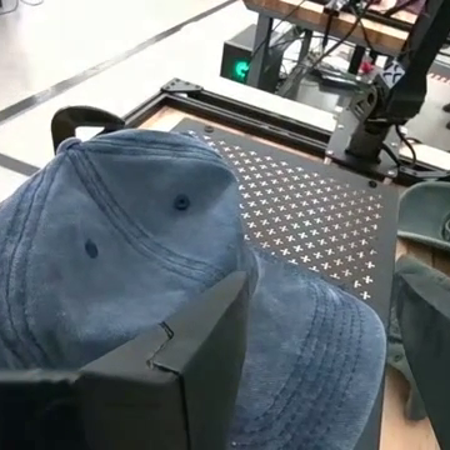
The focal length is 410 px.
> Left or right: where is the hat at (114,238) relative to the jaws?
left
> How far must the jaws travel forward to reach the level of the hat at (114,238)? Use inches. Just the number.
3.6
